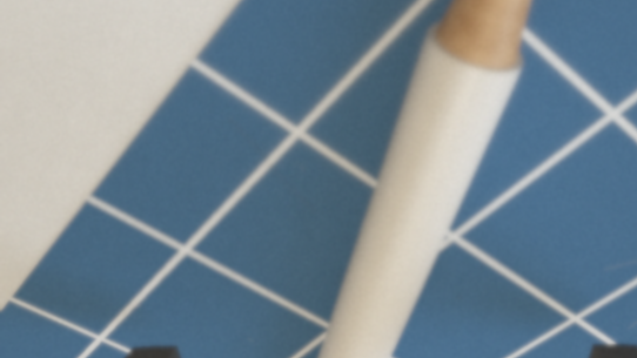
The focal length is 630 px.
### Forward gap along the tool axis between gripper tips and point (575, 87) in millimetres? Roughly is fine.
5

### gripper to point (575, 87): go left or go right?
right

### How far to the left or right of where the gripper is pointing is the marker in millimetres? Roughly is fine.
5 to the right

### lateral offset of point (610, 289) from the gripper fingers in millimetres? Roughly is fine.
37 to the right

